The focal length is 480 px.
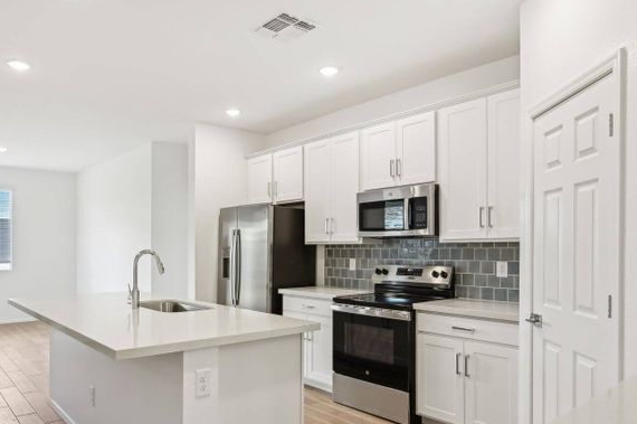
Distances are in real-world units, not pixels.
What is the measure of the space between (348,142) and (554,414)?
8.91 feet

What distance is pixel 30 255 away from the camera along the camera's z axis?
7624 mm

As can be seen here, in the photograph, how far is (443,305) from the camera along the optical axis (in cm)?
341

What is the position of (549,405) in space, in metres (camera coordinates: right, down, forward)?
(1.12, 0.97, 2.47)

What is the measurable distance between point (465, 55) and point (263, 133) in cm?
264

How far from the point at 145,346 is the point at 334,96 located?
3280 millimetres

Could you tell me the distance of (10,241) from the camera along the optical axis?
742 centimetres

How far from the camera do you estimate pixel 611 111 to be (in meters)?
2.03

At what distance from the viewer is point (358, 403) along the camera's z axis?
3686mm

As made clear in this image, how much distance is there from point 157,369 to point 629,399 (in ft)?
5.80

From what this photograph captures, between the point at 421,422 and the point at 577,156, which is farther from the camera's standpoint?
the point at 421,422

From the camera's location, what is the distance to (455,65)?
12.8 ft

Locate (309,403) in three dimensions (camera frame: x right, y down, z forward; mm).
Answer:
(-85, 1569, 3820)

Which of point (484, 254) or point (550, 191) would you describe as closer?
point (550, 191)

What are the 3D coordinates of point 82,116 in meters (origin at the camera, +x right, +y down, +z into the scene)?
(-2.50, -1.00, 4.86)

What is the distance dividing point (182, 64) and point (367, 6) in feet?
4.78

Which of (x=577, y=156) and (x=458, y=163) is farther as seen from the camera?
(x=458, y=163)

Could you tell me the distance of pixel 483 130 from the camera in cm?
355

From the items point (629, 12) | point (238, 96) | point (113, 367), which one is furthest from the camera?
point (238, 96)

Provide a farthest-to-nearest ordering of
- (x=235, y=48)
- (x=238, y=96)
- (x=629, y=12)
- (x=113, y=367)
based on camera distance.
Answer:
1. (x=238, y=96)
2. (x=235, y=48)
3. (x=113, y=367)
4. (x=629, y=12)

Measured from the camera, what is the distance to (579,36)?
234 cm

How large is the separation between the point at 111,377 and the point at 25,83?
2.68 meters

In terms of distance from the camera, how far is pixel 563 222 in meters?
2.40
